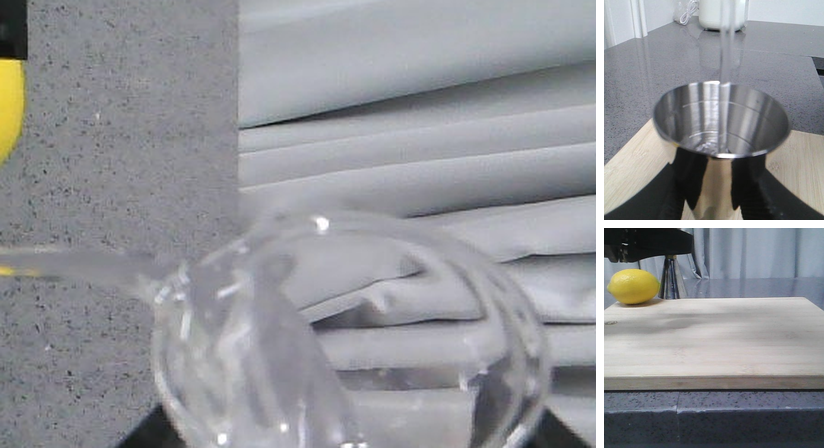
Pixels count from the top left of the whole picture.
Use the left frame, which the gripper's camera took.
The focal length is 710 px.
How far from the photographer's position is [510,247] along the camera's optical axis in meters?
0.523

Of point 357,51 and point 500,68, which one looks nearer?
point 500,68

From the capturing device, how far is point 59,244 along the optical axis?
428 mm

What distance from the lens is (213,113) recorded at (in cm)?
61.5

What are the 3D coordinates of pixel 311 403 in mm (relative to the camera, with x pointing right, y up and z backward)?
(3, -32, -128)

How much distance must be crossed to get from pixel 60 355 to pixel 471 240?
0.298 m

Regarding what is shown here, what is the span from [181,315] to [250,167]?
1.818ft

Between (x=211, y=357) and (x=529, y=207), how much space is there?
1.564ft

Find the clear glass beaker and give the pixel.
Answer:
(350, 387)

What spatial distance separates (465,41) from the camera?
58.5 centimetres

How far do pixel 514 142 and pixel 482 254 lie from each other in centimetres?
9.3

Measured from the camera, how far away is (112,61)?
1.596 ft

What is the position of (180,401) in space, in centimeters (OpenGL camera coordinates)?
(-1.7, -2.5, -10.4)

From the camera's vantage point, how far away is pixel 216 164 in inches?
24.06

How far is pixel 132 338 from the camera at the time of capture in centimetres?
48.6

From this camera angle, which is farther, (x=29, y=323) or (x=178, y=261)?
(x=178, y=261)

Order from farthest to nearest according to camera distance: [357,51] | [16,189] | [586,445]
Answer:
[357,51] > [16,189] > [586,445]

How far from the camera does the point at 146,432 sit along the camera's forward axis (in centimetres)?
9.6
